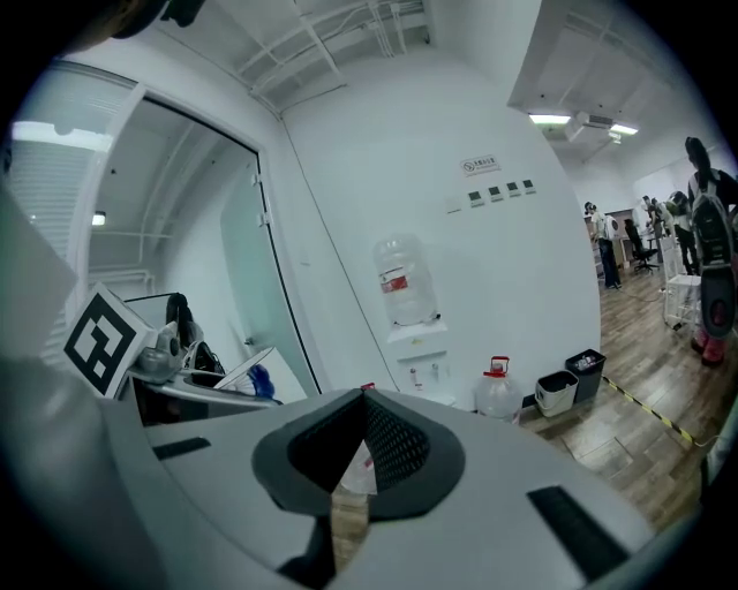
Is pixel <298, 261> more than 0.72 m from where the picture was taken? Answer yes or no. Yes.
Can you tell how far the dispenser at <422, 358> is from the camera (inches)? Roughly 31.4 in.
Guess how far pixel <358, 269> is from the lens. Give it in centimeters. Roughly 108.7 cm.
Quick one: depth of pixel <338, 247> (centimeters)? Roughly 110.1 cm.
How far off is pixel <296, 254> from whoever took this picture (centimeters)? Roughly 105.6 cm.
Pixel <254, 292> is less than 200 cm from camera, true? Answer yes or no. Yes.
